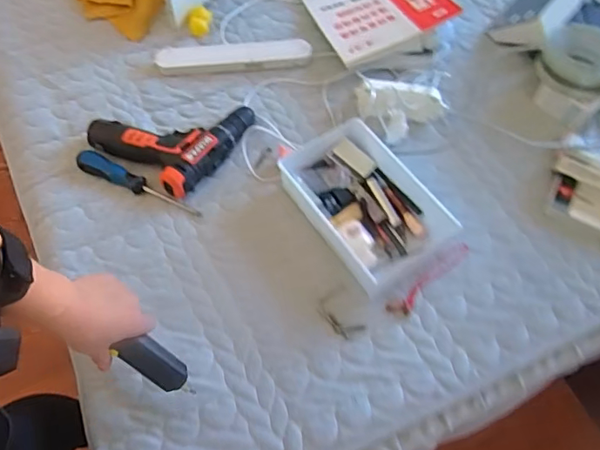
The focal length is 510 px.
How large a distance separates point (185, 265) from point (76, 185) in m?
0.20

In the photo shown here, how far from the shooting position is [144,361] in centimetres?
54.7

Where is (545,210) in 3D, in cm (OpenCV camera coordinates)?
(35.6, -2.2, 74.7)

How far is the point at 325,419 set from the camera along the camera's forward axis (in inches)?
23.51

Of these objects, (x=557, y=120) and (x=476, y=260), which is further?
(x=557, y=120)

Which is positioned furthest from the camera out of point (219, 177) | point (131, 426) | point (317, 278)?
point (219, 177)

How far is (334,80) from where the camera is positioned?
33.10 inches

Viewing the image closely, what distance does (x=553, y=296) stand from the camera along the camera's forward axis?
0.68m

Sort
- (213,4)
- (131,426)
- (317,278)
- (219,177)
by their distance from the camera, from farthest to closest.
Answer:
1. (213,4)
2. (219,177)
3. (317,278)
4. (131,426)

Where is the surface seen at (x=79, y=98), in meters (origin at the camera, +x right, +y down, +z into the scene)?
(-0.348, -0.200, 0.801)

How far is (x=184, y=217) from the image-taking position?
0.72 meters

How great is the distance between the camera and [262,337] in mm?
643

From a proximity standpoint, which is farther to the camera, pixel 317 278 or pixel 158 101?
pixel 158 101

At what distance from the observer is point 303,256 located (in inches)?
27.48

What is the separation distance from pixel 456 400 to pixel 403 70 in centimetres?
52.4

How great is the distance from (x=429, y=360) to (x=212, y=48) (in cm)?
58.9

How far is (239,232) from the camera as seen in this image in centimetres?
71.7

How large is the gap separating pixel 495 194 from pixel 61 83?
2.308ft

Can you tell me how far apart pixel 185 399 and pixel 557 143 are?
0.63 metres

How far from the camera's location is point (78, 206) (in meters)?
0.71

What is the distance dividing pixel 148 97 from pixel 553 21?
2.180ft

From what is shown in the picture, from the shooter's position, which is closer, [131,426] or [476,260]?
[131,426]

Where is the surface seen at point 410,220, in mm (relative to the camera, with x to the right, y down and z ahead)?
(155, -6, 718)
